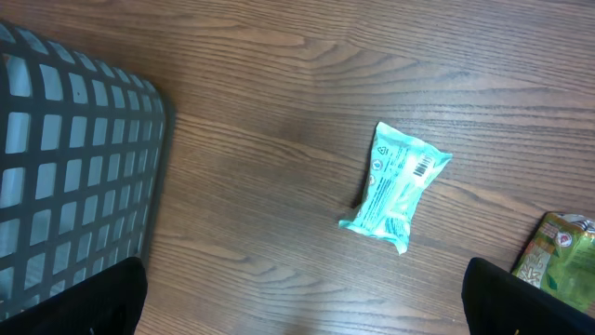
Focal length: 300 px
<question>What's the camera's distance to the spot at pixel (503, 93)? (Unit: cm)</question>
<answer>The depth of the spot at pixel (503, 93) is 32.2 cm.</answer>
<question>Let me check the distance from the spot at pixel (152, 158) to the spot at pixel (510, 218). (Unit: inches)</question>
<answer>The 3D distance between the spot at pixel (152, 158) and the spot at pixel (510, 218) comes to 16.3 in.</answer>
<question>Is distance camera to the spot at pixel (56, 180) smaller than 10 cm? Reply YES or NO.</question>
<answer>NO.</answer>
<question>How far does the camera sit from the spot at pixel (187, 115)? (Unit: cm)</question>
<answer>The distance from the camera to the spot at pixel (187, 115) is 39.5 cm.</answer>
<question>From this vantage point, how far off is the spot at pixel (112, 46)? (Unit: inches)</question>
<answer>The estimated depth of the spot at pixel (112, 46) from the camera is 15.9 in.</answer>
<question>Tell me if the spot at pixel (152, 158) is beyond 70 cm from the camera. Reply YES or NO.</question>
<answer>NO.</answer>
